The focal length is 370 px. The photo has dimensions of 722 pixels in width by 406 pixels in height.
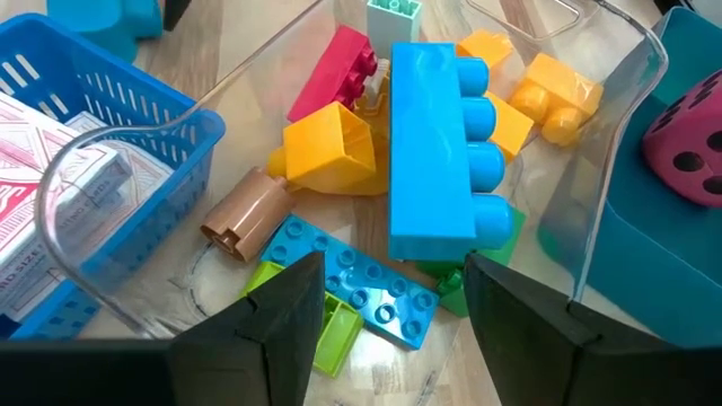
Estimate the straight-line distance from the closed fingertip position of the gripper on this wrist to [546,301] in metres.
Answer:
0.045

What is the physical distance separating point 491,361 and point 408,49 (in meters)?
0.183

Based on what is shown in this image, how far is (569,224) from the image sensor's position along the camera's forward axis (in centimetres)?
23.0

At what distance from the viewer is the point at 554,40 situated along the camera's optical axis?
364mm

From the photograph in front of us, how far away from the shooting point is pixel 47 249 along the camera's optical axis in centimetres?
9.2

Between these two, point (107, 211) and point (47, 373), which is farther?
point (107, 211)

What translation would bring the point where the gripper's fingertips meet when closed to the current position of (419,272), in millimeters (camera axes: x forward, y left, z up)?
(109, -24, -21)

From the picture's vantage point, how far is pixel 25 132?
148 mm

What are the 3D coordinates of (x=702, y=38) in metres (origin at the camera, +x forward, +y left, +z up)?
(0.313, -0.294, 0.144)

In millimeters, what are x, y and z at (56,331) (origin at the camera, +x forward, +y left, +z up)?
(144, 121, -50)

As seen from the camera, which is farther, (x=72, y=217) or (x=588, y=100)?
(x=588, y=100)

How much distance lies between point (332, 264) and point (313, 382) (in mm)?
60

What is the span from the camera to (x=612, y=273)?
22.2 centimetres

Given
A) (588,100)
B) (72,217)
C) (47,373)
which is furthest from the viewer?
(588,100)

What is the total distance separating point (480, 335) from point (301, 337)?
4.6cm

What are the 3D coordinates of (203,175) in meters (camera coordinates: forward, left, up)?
(0.188, 0.082, 0.016)

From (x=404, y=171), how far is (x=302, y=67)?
0.148 metres

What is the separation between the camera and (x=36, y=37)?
177 millimetres

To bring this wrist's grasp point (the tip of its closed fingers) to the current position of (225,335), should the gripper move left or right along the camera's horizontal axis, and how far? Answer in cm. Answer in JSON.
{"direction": "left", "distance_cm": 3.2}

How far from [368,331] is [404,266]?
0.143 ft

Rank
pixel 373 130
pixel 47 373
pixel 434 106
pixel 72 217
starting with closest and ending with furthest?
pixel 47 373, pixel 72 217, pixel 434 106, pixel 373 130

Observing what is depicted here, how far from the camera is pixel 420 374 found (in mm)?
197

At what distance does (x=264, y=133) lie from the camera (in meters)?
0.242

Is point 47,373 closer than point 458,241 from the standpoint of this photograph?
Yes

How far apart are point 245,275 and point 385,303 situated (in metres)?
0.077

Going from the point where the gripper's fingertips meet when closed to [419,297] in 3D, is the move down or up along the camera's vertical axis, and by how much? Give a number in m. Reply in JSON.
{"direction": "down", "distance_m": 0.031}

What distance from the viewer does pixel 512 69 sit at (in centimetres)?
33.0
